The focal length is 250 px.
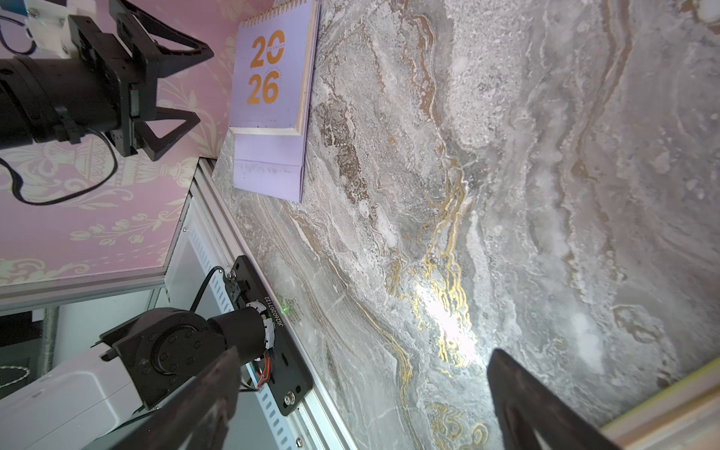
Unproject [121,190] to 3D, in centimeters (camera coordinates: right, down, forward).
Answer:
(-39.8, -4.7, 42.1)

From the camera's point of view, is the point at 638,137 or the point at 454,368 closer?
the point at 638,137

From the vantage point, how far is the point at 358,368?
0.842ft

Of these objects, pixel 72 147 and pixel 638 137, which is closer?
pixel 638 137

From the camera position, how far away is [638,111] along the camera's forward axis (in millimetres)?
142

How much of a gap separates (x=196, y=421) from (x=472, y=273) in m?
0.18

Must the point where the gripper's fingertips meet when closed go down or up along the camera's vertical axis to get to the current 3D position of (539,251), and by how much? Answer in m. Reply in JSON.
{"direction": "up", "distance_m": 0.031}

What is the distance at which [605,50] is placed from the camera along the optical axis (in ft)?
0.49

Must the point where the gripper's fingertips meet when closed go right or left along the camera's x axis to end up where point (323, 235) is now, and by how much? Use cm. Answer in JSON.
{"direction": "left", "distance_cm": 4.2}

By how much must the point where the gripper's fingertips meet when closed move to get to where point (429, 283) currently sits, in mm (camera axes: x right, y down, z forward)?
(58, -1, 118)

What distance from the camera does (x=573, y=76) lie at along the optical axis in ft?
0.52

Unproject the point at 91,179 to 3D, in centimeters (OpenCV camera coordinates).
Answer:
(-41.1, -5.9, 38.6)

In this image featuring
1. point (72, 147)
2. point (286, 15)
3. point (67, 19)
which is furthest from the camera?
point (72, 147)

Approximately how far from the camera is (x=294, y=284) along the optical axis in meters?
0.31

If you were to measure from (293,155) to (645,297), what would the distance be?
0.31 m

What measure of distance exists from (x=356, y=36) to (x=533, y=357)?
11.72 inches

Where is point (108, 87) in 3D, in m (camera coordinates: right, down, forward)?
(-0.221, -0.108, 0.221)

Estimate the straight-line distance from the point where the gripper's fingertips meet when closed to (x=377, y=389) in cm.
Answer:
18.1

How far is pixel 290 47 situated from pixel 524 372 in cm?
34.2

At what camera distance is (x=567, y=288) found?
16.0cm

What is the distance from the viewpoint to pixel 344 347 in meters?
0.27

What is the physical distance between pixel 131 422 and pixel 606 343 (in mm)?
365

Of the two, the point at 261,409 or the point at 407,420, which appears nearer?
the point at 407,420

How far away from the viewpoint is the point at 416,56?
0.22 m

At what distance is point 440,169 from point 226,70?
15.26 inches

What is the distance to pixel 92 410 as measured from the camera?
0.20 meters

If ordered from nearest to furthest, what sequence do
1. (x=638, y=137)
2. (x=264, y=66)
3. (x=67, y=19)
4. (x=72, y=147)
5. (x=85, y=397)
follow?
1. (x=638, y=137)
2. (x=85, y=397)
3. (x=67, y=19)
4. (x=264, y=66)
5. (x=72, y=147)
